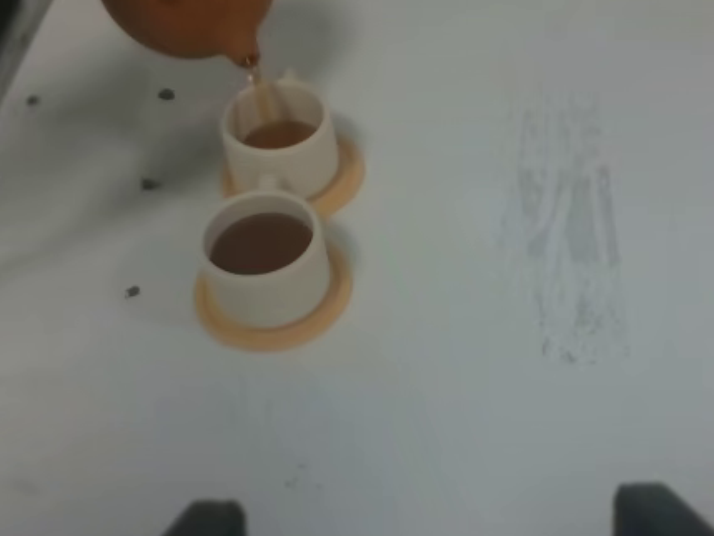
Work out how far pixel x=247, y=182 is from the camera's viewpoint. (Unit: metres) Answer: ~0.485 m.
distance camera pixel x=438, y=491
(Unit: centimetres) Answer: ~39.2 cm.
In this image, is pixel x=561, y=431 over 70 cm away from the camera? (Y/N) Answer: N.
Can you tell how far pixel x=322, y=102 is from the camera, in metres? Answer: ~0.494 m.
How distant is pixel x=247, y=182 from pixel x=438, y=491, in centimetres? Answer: ~18.0 cm.
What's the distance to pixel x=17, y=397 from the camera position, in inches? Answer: ~17.6 in.
